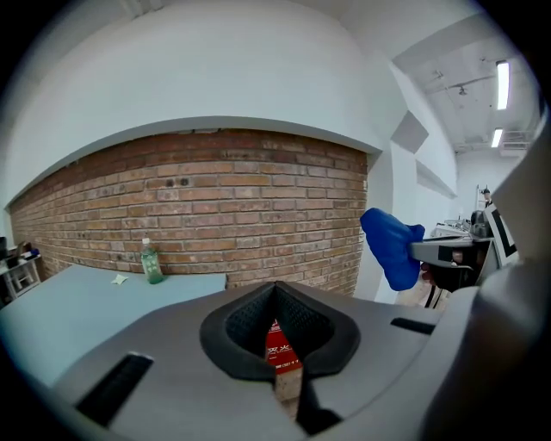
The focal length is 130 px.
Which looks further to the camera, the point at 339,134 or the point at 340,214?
the point at 340,214

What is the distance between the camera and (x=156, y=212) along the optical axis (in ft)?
1.563

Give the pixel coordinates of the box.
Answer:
(277, 349)

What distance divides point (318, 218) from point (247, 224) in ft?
1.255

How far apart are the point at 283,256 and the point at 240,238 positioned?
245 millimetres

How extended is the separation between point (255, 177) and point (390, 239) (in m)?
0.550

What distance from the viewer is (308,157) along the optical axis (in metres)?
0.644

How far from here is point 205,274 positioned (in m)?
0.568

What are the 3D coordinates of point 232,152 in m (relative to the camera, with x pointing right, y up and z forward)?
(-0.199, 0.304, 0.540)

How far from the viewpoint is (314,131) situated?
1.706 feet

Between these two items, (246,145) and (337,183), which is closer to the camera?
(246,145)

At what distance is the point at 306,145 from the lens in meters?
0.633

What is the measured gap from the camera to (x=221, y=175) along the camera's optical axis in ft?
1.781

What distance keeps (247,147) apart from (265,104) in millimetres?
205

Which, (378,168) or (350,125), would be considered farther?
(378,168)

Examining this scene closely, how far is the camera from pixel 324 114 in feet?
1.593

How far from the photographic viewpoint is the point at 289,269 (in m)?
0.694

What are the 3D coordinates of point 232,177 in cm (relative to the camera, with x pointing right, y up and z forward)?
(-19.6, 18.8, 55.5)
